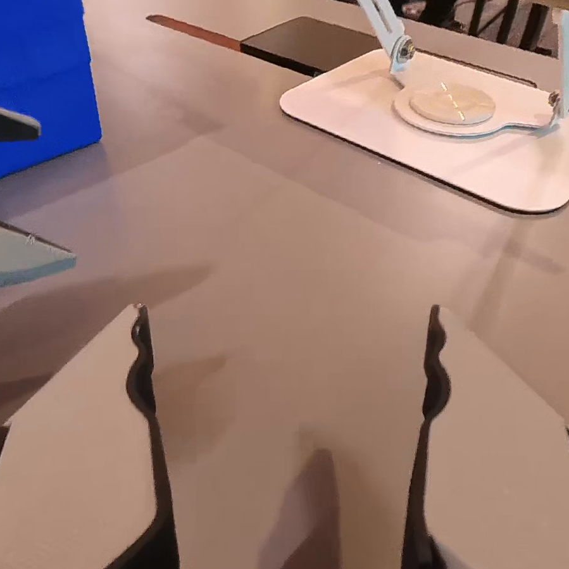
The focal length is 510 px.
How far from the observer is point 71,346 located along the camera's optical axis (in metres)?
0.24

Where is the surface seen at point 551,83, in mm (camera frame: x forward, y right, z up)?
(456, 226, 163)

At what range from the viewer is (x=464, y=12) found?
111.92 inches

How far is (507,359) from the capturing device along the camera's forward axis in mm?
231

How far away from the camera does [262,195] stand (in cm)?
33.1

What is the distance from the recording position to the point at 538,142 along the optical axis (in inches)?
14.69

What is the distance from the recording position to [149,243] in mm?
295

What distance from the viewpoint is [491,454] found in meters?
0.08

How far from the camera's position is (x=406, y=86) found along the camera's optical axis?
0.43 m

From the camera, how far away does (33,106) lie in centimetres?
33.2
